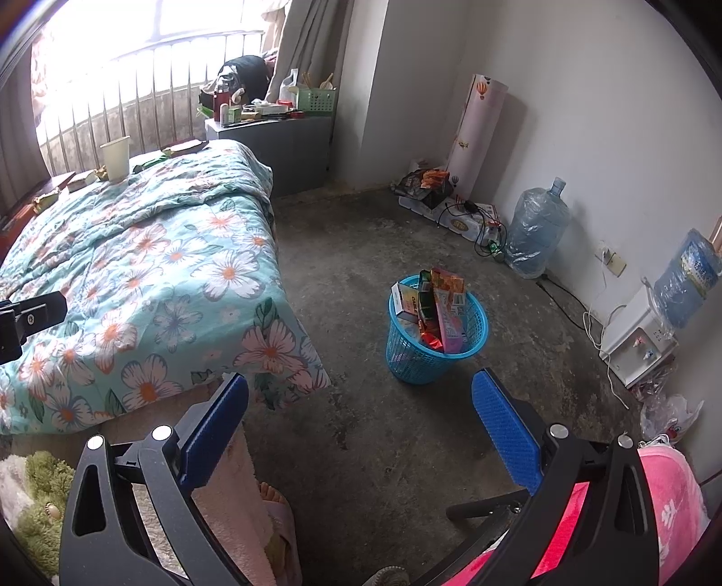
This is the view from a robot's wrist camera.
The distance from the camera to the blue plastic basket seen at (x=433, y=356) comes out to 22 inches.
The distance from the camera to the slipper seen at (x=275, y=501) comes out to 18 inches.
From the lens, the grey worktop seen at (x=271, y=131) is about 41 inches away.
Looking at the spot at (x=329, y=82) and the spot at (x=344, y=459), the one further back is the spot at (x=329, y=82).
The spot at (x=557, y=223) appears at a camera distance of 38 inches.
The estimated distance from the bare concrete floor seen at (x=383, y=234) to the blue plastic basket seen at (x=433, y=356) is 30 inches.
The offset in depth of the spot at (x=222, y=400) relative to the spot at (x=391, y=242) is -43 inches.
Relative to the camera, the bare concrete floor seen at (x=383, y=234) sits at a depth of 47 inches.
